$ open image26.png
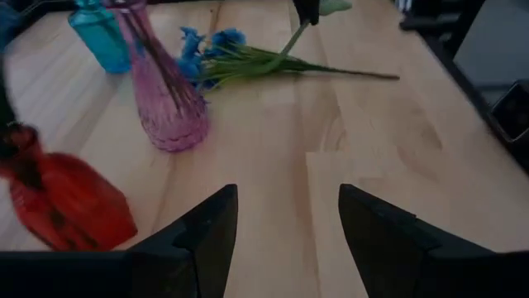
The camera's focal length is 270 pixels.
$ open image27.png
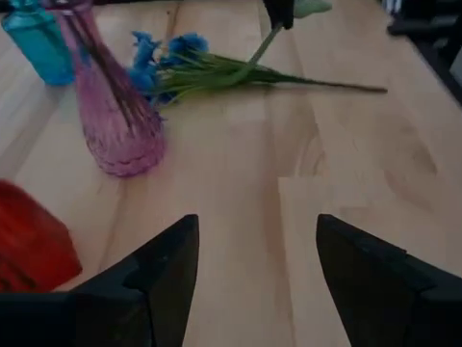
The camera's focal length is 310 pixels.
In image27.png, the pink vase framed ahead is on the left.
